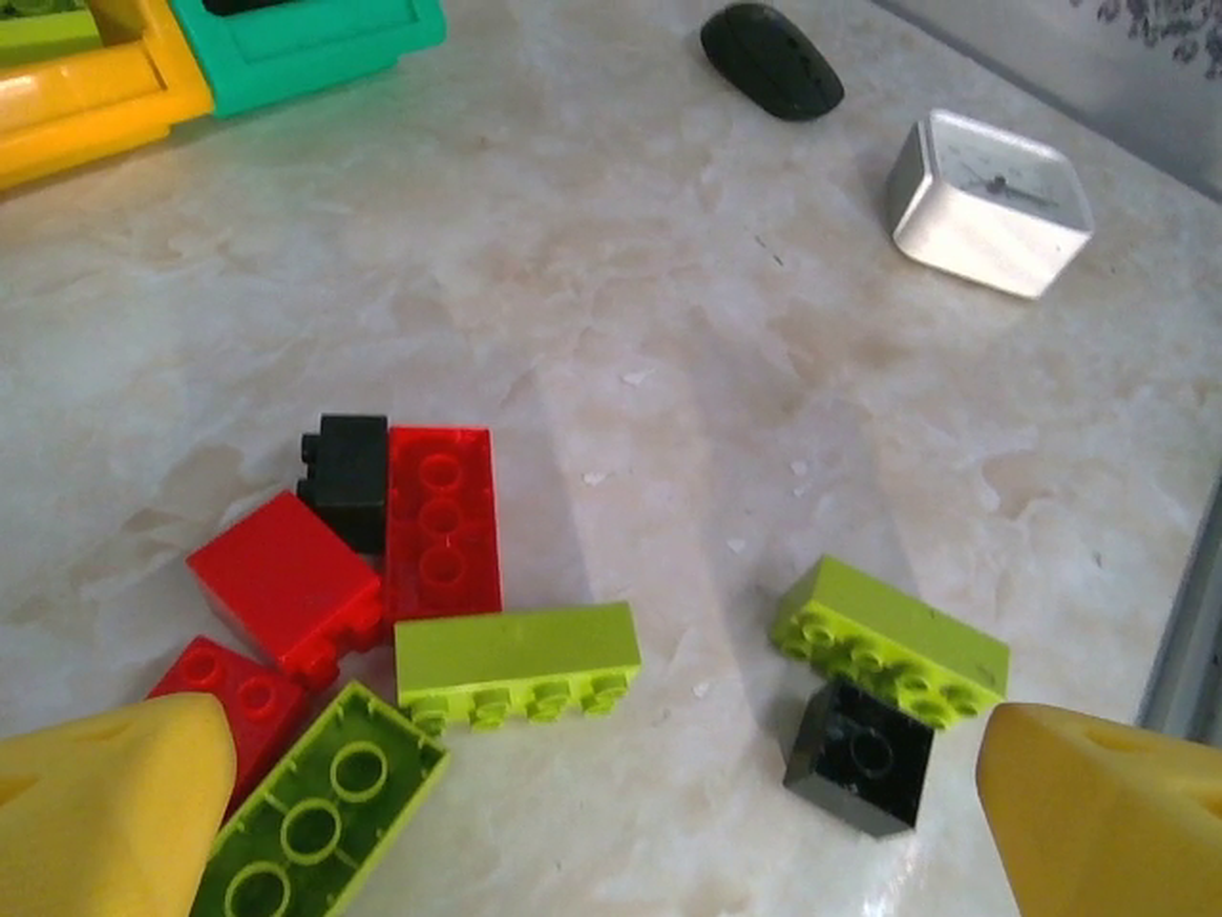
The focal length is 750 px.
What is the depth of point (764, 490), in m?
0.28
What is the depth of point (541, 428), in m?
0.28
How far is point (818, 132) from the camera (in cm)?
43.7
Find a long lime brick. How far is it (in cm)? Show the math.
Location: (316, 826)
Opposite edges: (260, 788), (369, 869)
Span in the image = sqrt((369 - 260)^2 + (869 - 788)^2) = 136 px
True span: about 3.2 cm
Distance from the camera = focal length * true span / span in the image = 750 * 3.2 / 136 = 17.6 cm
